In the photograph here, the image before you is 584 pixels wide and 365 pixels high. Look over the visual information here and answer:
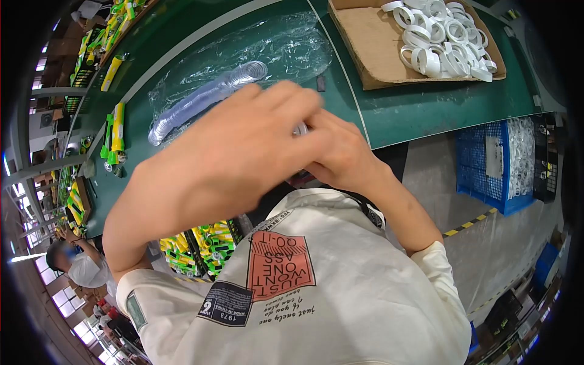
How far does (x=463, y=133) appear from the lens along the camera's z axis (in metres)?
0.76

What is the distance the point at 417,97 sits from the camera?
0.906 feet

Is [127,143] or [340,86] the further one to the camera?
[127,143]

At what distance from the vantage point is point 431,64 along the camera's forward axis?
0.19 m

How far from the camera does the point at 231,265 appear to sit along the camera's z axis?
0.850 feet

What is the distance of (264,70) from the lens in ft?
1.05

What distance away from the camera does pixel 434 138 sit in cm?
90.7

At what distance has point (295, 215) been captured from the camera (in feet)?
1.27

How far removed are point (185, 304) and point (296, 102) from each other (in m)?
0.27

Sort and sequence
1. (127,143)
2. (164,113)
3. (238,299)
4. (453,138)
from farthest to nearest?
(453,138) > (127,143) > (164,113) > (238,299)

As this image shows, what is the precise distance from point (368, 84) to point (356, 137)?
0.17 meters

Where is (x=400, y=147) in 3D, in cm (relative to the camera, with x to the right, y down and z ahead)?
(32.3, -11.8, 48.1)

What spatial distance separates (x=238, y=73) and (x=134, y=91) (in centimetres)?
40.4

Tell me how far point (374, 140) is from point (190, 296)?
1.323ft

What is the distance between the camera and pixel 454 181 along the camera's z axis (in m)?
0.92

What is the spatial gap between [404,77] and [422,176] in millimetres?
976

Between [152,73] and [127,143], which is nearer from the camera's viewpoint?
[152,73]

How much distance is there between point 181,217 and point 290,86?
115 mm

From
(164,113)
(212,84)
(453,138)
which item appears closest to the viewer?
(212,84)

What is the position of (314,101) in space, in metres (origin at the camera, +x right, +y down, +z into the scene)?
(0.017, -0.062, 0.124)

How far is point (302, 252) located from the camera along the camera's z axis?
0.31 metres

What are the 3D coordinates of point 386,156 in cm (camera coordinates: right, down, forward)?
(27.5, -9.0, 48.6)

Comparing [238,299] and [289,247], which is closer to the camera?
[238,299]
